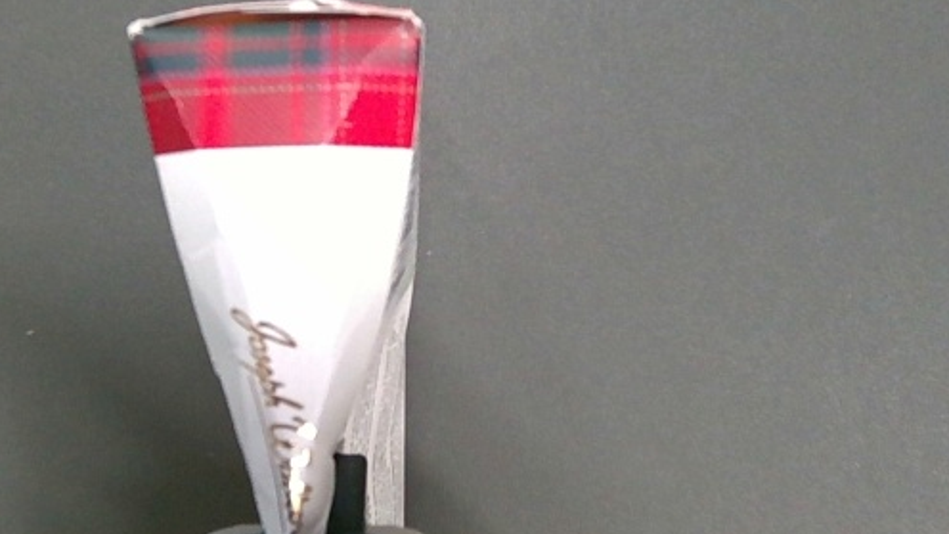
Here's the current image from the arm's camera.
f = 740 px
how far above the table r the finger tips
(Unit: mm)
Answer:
To bring its tips level with the table, the hand must descend 60mm.
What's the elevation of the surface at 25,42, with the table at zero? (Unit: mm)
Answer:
Measured up from the table, the surface at 25,42 is at 0mm.
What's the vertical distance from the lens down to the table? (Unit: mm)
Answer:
The lens's height over the table is 215mm.
